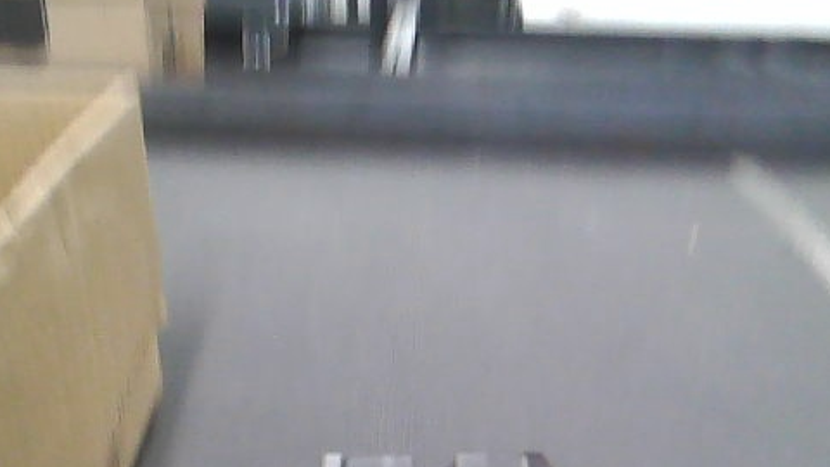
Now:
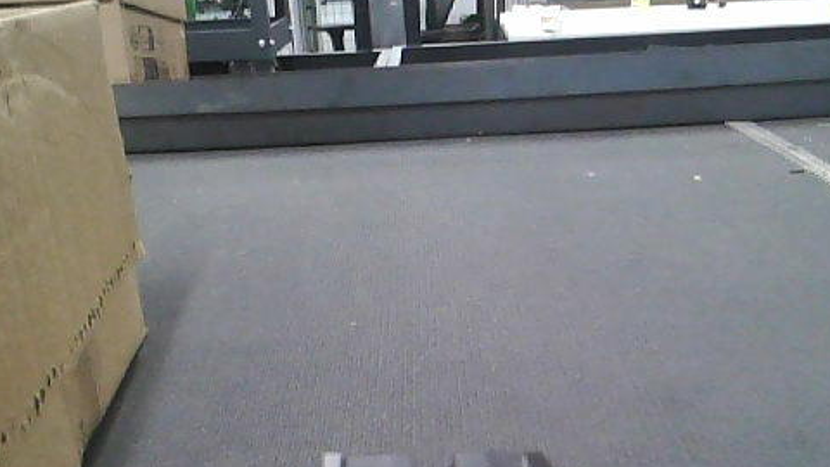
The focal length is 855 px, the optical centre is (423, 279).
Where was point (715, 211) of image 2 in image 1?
[705, 283]
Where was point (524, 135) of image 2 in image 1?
[532, 164]
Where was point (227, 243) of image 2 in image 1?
[240, 277]
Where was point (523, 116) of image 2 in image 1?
[532, 144]
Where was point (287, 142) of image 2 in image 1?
[301, 151]
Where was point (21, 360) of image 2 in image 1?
out of view
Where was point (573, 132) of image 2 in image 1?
[579, 164]
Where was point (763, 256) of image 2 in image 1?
[745, 345]
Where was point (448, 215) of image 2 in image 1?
[453, 261]
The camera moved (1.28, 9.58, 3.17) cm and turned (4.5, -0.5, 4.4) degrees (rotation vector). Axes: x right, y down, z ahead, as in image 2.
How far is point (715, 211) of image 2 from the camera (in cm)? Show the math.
Same point in image 1: (705, 283)
Lens distortion: small
Without the rotation = (705, 283) rotated by (-4.5, 0.5, -4.4) degrees = (716, 328)
Parallax in y = 328 - 211 = 117 px
Pixels from centre = 328 - 279 = 49 px
Depth = (focal length · move down - pixels from centre · move ahead) / parallax = (855 · 9.58 - 49 · 3.17) / 117 = (8190.9 - 155.33) / 117 = 8035.57 / 117 = 68.7 cm
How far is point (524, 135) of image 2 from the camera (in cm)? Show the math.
Same point in image 1: (532, 164)
Lens distortion: small
Without the rotation = (532, 164) rotated by (-4.5, 0.5, -4.4) degrees = (532, 223)
Parallax in y = 223 - 135 = 88 px
Pixels from centre = 223 - 279 = -56 px
Depth = (focal length · move down - pixels from centre · move ahead) / parallax = (855 · 9.58 - (-56) · 3.17) / 88 = (8190.9 - (-177.52)) / 88 = 8368.42 / 88 = 95.1 cm
